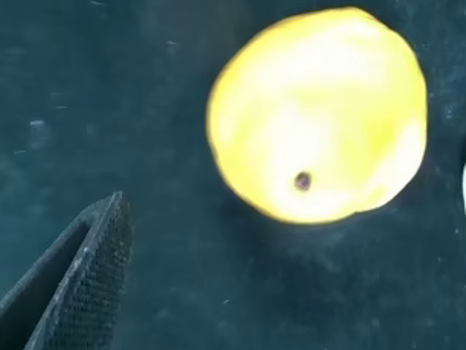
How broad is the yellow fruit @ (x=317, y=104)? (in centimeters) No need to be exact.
About 7cm.
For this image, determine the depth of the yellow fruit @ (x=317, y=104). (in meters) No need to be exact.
About 0.12m.
